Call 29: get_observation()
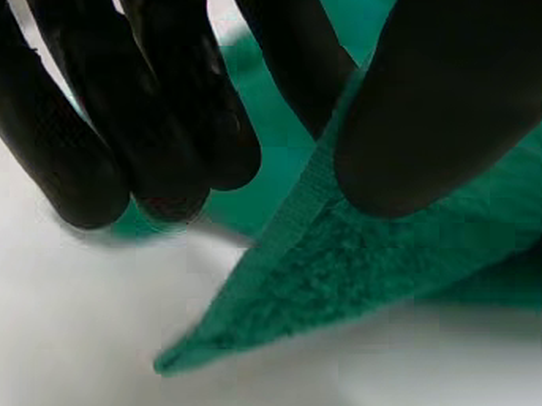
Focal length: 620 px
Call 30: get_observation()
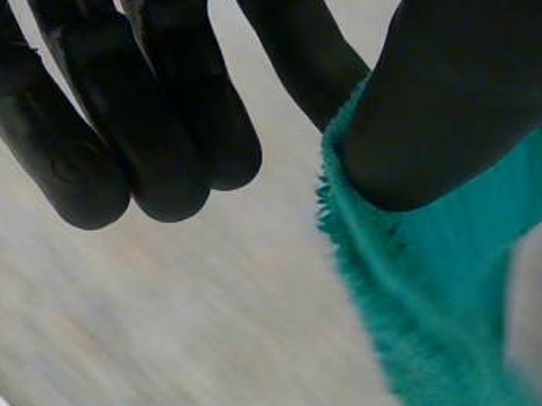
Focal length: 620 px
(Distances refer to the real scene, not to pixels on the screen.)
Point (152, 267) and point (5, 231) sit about 5.6 in from each other.
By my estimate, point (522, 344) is 21.7 in from the camera.
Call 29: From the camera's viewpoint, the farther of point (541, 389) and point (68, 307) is point (68, 307).
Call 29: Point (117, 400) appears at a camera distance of 9.2 in.
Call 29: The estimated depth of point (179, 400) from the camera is 8.9 in.
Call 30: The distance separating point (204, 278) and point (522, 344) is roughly 11.3 in.
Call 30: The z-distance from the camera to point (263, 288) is 21.9 in.
